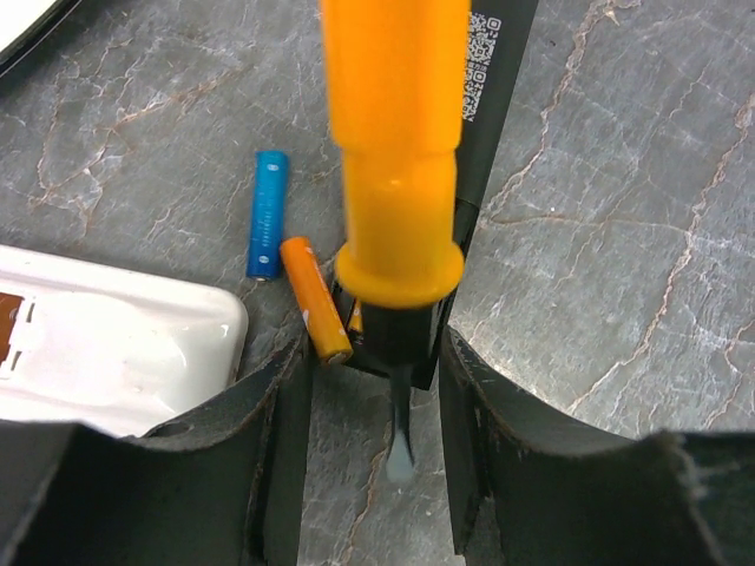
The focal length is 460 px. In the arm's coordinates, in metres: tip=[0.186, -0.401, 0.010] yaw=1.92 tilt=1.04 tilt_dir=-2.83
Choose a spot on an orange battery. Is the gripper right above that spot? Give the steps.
Orange battery: pixel (314, 298)
Going straight down, the gripper lands at: (376, 345)
Gap right in the picture ≈ -0.020 m
Gap up in the picture ≈ 0.014 m
Picture right, in the arm's axes = (cos(yaw), sin(yaw)) = (cos(1.92), sin(1.92)) = (-0.342, 0.940)
Picture up, in the arm's axes = (-sin(yaw), cos(yaw)) = (-0.940, -0.342)
Move = gap right × picture right + gap up × picture up = -0.020 × (-0.342, 0.940) + 0.014 × (-0.940, -0.342) = (-0.006, -0.024) m
New position = tip + move = (0.186, -0.401) + (-0.006, -0.024) = (0.180, -0.425) m
Length of the move = √((-0.006)² + (-0.024)²) = 0.025 m
Lined up (within 0.02 m)? 0.025 ≥ 0.02, so no
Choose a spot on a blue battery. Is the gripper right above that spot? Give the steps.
Blue battery: pixel (268, 214)
Going straight down, the gripper lands at: (376, 345)
Gap right in the picture ≈ -0.036 m
Gap up in the picture ≈ 0.043 m
Picture right, in the arm's axes = (cos(yaw), sin(yaw)) = (cos(1.92), sin(1.92)) = (-0.342, 0.940)
Picture up, in the arm's axes = (-sin(yaw), cos(yaw)) = (-0.940, -0.342)
Move = gap right × picture right + gap up × picture up = -0.036 × (-0.342, 0.940) + 0.043 × (-0.940, -0.342) = (-0.028, -0.049) m
New position = tip + move = (0.186, -0.401) + (-0.028, -0.049) = (0.158, -0.450) m
Length of the move = √((-0.028)² + (-0.049)²) = 0.056 m
Lined up (within 0.02 m)? 0.056 ≥ 0.02, so no
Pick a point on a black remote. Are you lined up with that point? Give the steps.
Black remote: pixel (501, 71)
Going straight down, the gripper lands at: (376, 345)
Gap right in the picture ≈ 0.040 m
Gap up in the picture ≈ 0.087 m
Picture right, in the arm's axes = (cos(yaw), sin(yaw)) = (cos(1.92), sin(1.92)) = (-0.342, 0.940)
Picture up, in the arm's axes = (-sin(yaw), cos(yaw)) = (-0.940, -0.342)
Move = gap right × picture right + gap up × picture up = 0.040 × (-0.342, 0.940) + 0.087 × (-0.940, -0.342) = (-0.095, 0.008) m
New position = tip + move = (0.186, -0.401) + (-0.095, 0.008) = (0.091, -0.393) m
Length of the move = √((-0.095)² + 0.008²) = 0.095 m
Lined up (within 0.02 m)? 0.095 ≥ 0.02, so no
